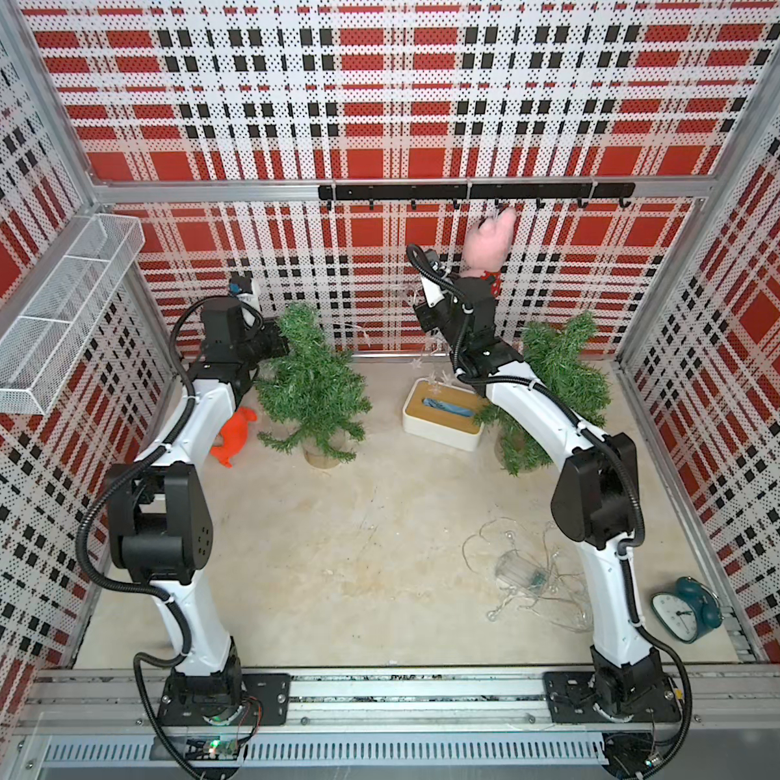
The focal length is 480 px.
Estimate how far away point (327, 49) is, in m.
0.754
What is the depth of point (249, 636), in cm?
83.1
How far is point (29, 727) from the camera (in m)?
0.738
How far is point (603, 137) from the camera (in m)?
0.860
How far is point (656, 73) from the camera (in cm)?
78.6
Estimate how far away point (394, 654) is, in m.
0.796
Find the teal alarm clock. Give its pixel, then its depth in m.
(688, 611), 0.770 m
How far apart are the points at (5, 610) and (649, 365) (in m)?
1.379
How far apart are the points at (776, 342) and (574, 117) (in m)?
0.516
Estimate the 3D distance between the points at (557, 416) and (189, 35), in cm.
80.2
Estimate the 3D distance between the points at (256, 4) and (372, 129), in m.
0.243
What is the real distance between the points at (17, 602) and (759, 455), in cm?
125.7
